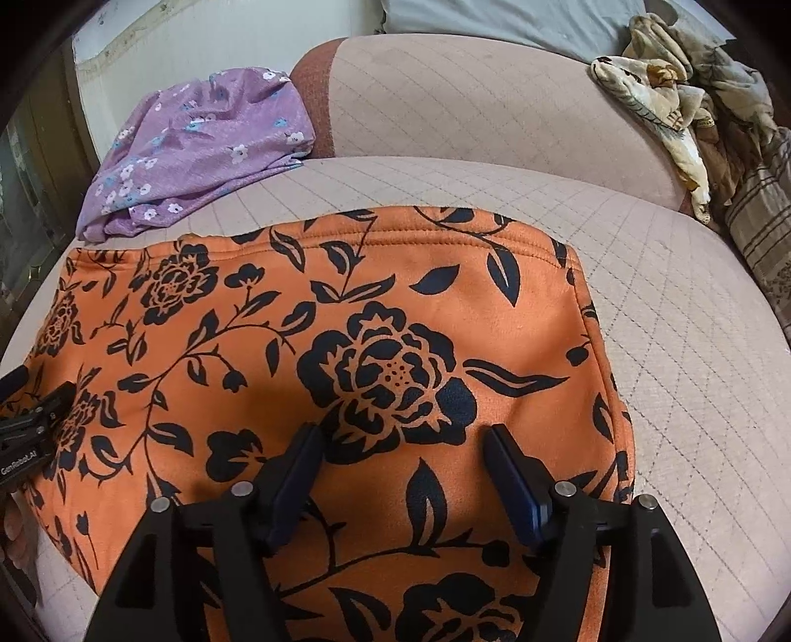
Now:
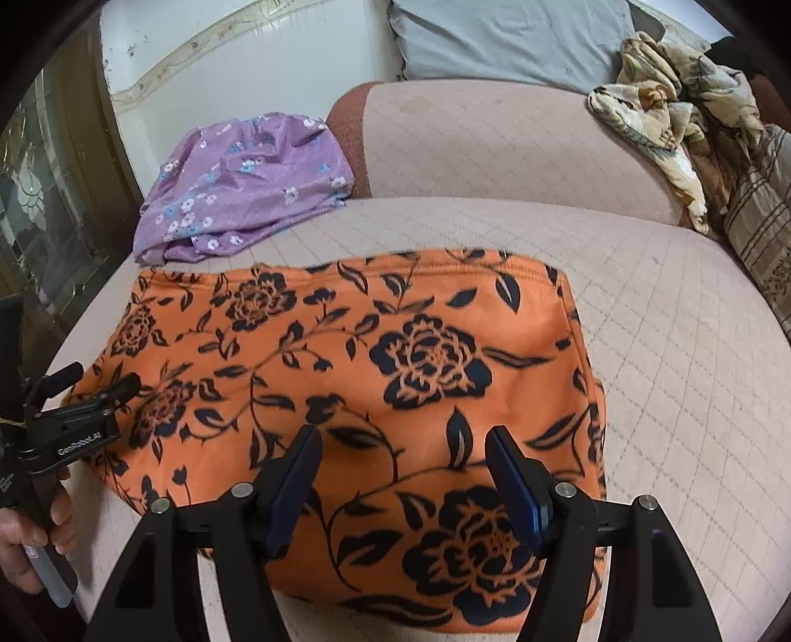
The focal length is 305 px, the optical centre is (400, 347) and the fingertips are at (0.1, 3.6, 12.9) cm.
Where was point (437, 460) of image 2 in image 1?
[394, 538]
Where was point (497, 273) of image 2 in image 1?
[490, 244]
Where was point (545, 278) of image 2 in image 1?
[552, 256]
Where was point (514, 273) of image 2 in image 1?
[513, 247]
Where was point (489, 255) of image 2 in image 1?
[479, 217]
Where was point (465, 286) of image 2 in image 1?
[442, 261]
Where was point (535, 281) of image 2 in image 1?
[540, 260]
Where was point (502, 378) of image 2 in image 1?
[492, 410]
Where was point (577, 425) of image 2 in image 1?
[601, 487]
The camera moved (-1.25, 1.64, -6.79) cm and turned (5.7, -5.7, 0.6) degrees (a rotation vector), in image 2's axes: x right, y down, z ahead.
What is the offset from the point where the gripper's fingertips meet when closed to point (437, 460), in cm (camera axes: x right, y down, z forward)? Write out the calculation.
In image 1: (394, 538)
Lens distortion: too large to triangulate
Estimated depth ≈ 15.0 cm
Right of the camera ≈ 1.9 cm
Down from the camera ≈ 5.9 cm
Offset = (right, down, depth) - fingertips = (1.9, 5.9, 15.0) - (0.1, 3.6, 12.9) = (1.8, 2.3, 2.1) cm
Is that point where the fingertips would close? no
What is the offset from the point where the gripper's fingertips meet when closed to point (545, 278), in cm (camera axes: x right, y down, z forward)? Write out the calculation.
In image 1: (552, 256)
Lens distortion: large, but it has little effect on this depth
Corrected for the turn = (552, 256) rotated by (-5.7, 5.7, -0.6) degrees = (587, 282)
Shift in x = 587 - 545 = 42 px
Pixels from centre = 587 - 400 = 187 px
Depth = (focal length * move right - pixels from centre * move ahead) / shift = (305 * (-1.25) - 187 * (-6.79)) / 42 = (-381.25 - (-1269.73)) / 42 = 888.48 / 42 = 21.2 cm
Right of the camera ≈ 11.2 cm
Down from the camera ≈ -5.4 cm
Offset = (right, down, depth) - fingertips = (11.2, -5.4, 21.2) - (0.1, 3.6, 12.9) = (11.1, -9.0, 8.3) cm
Is that point where the fingertips would close? no
